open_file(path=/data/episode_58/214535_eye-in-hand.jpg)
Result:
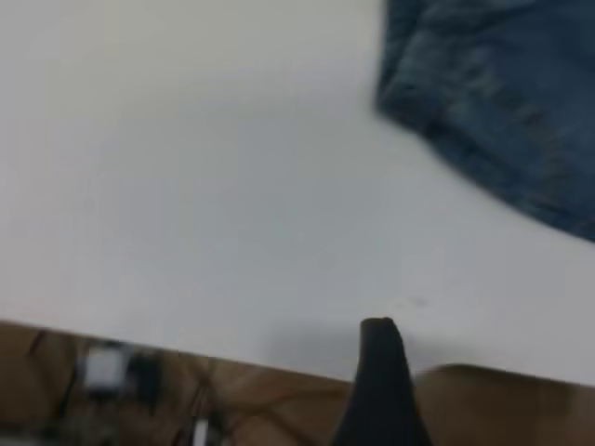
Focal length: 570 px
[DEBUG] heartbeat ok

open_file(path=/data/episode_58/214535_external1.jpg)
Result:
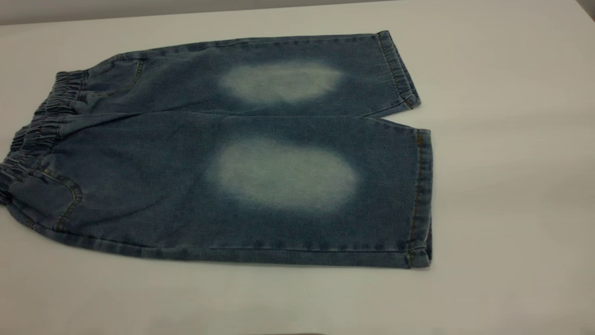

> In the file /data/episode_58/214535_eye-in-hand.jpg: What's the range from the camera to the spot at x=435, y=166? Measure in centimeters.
40.8 centimetres
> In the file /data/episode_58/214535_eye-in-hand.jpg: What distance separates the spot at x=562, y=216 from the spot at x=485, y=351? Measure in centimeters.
10.4 centimetres
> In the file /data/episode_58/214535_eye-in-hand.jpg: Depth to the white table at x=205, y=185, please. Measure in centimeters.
41.4 centimetres
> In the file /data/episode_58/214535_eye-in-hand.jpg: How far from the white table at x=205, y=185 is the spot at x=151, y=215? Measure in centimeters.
4.4 centimetres
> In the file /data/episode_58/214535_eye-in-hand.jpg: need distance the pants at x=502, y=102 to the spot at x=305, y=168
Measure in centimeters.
14.2 centimetres
